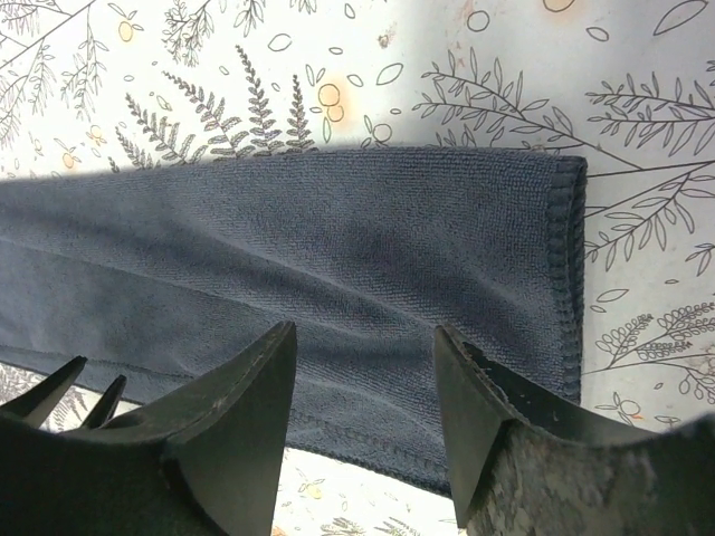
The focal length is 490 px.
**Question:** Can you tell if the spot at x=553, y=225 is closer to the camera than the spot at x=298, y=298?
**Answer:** yes

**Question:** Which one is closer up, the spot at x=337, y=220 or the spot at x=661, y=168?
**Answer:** spot at x=661, y=168

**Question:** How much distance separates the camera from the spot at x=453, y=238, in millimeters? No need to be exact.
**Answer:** 163

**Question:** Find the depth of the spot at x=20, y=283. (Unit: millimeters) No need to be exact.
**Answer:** 336

